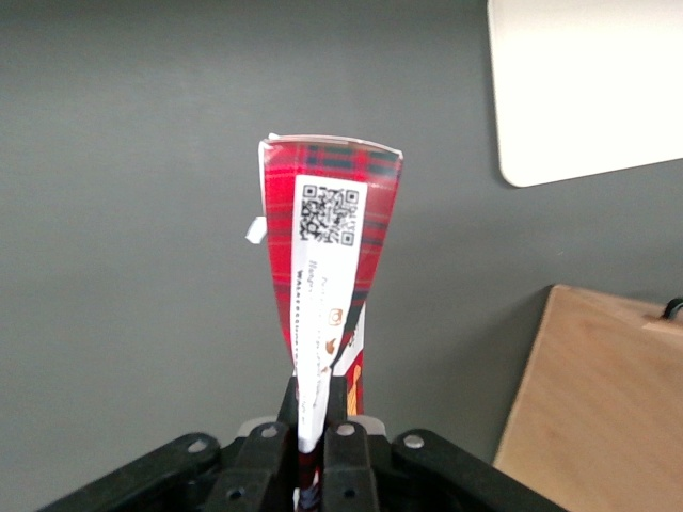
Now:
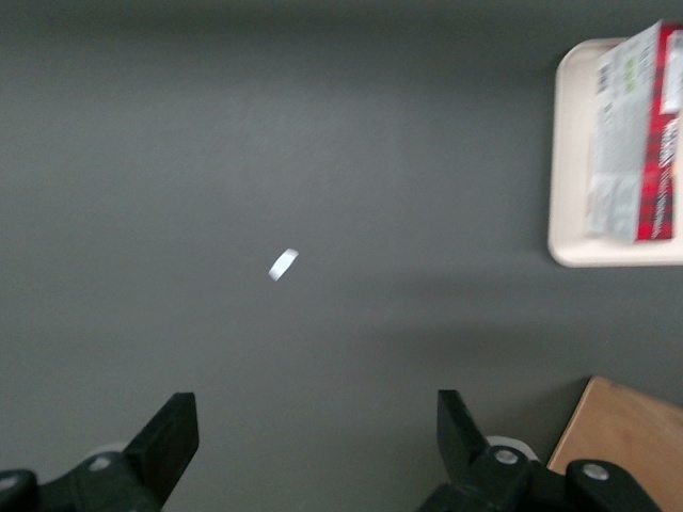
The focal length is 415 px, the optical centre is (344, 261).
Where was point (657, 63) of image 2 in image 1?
out of view
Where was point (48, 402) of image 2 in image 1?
[48, 405]
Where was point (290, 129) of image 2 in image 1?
[244, 95]
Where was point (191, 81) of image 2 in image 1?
[133, 58]
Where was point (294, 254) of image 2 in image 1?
[264, 220]
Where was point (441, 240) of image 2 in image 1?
[404, 182]
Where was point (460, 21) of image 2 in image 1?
out of view
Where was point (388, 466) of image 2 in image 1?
[388, 398]
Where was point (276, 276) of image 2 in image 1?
[255, 242]
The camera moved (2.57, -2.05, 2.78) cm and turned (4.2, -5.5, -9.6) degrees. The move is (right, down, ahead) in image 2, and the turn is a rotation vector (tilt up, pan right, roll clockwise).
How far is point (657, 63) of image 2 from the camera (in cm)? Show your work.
Match in image 1: out of view, so can't triangulate
Depth ≈ 39.6 cm
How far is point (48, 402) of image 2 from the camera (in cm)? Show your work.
Match in image 1: (48, 405)
Lens distortion: small
Corrected for the turn = (48, 405) rotated by (-4.2, 5.5, 9.6) degrees = (77, 383)
Parallax in x = 77 - 48 = 29 px
Pixels from centre = 77 - 344 = -267 px
Depth = (focal length * move right - pixels from centre * move ahead) / parallax = (415 * 2.57 - (-267) * 2.78) / 29 = (1066.55 - (-742.26)) / 29 = 1808.81 / 29 = 62.4 cm
